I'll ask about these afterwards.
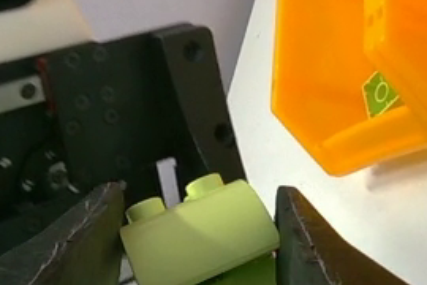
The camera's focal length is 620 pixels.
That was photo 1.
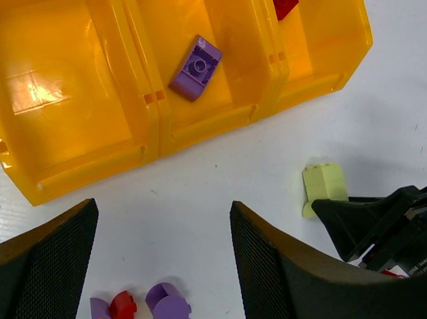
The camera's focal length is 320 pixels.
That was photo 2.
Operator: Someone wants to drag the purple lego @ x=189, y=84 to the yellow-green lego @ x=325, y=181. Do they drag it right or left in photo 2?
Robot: right
